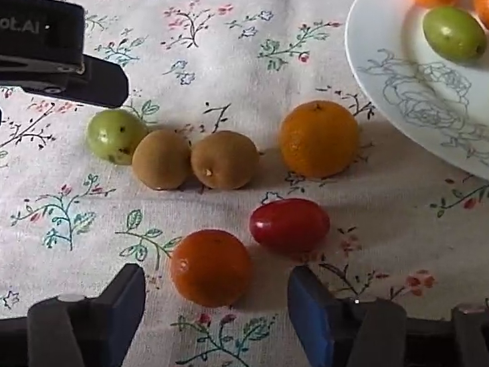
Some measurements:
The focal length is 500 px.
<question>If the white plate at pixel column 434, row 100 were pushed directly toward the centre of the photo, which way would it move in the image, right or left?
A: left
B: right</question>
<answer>A</answer>
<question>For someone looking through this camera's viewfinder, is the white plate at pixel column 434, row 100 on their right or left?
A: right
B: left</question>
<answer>A</answer>
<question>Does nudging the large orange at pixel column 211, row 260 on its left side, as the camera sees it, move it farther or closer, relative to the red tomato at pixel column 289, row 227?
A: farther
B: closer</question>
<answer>B</answer>
